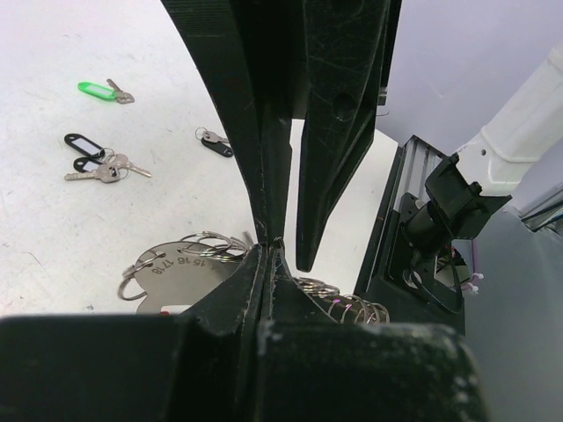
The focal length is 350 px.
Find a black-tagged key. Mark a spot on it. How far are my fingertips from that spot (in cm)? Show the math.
Where the fingertips would meet: pixel (267, 254), depth: about 14.9 cm
Black-tagged key: pixel (76, 141), depth: about 39.2 cm
Ahead = object depth - fingertip depth = 39.2 - 14.9 = 24.3 cm
Right of the fingertips: about -22.7 cm
Down from the fingertips: about -10.2 cm
Distance = sqrt(ahead^2 + right^2 + down^2) = sqrt(24.3^2 + (-22.7)^2 + (-10.2)^2) = 34.8 cm
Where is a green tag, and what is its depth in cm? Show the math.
Location: (104, 92)
Edge pixels: (77, 85), (115, 96)
Span in pixels = sqrt((115 - 77)^2 + (96 - 85)^2) = 40 px
Actual span: about 4.9 cm
Distance from the camera = focal length * actual span / span in pixels = 350 * 4.9 / 40 = 42.9 cm
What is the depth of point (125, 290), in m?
0.316
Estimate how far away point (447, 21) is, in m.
0.585
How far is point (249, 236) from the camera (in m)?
0.409
